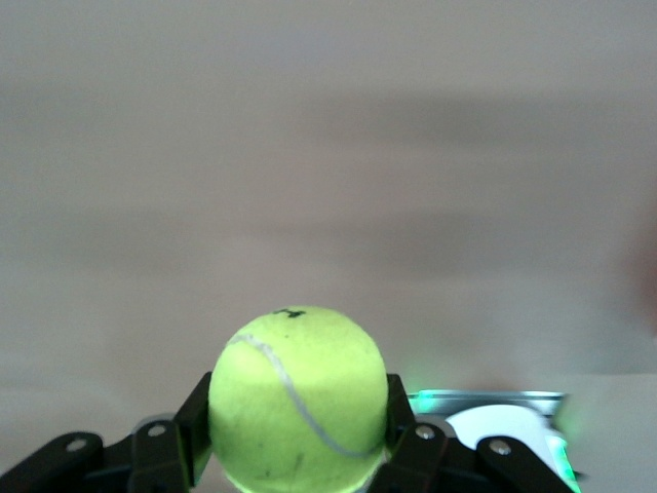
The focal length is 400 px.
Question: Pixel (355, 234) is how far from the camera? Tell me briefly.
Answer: Its depth is about 12.9 inches.

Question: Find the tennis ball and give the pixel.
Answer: (298, 395)

